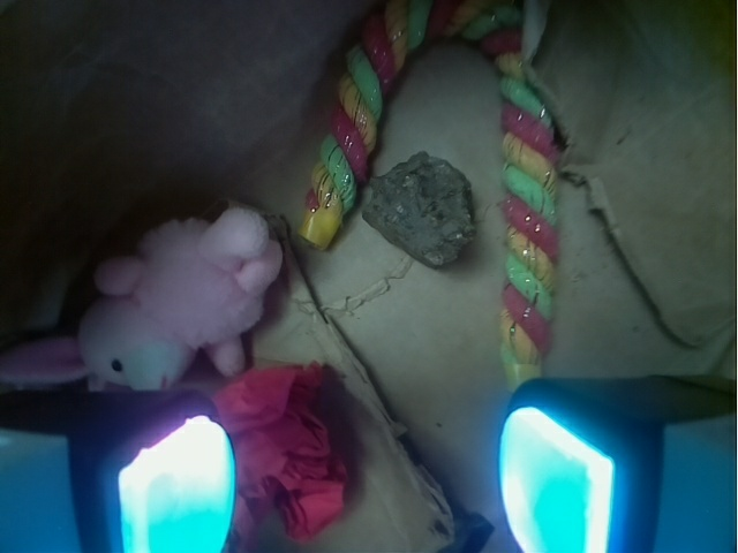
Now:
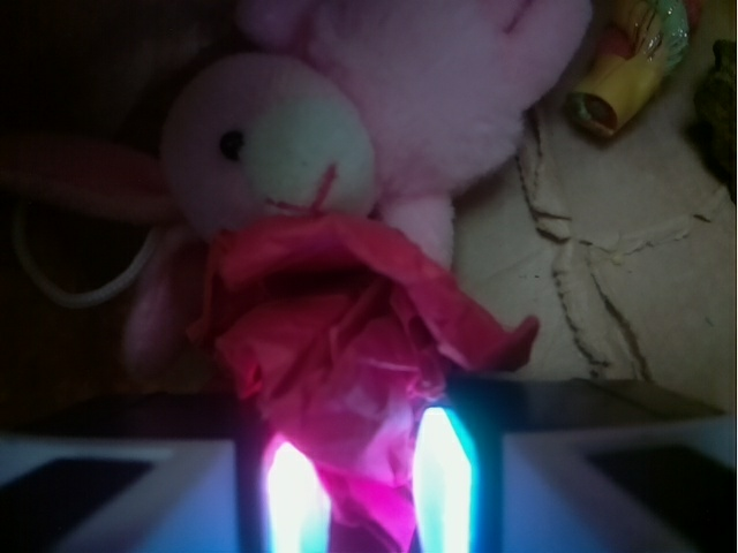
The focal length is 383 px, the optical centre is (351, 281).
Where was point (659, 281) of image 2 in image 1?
[376, 319]
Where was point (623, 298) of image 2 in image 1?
[357, 334]
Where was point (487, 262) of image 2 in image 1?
[278, 331]
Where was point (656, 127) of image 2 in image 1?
[360, 229]
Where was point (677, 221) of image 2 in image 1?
[379, 283]
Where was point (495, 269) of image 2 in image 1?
[283, 334]
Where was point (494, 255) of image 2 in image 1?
[280, 326]
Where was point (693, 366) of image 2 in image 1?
[407, 363]
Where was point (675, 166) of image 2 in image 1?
[374, 250]
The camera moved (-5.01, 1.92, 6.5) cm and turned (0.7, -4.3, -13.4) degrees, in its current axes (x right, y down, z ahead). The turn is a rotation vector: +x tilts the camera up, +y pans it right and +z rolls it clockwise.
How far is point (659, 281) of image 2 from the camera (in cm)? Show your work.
Match in image 1: (376, 319)
Lens distortion: too large to triangulate
Estimated depth ~ 7.8 cm
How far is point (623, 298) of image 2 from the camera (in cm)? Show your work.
Match in image 1: (357, 334)
Lens distortion: too large to triangulate
Estimated depth ~ 7.8 cm
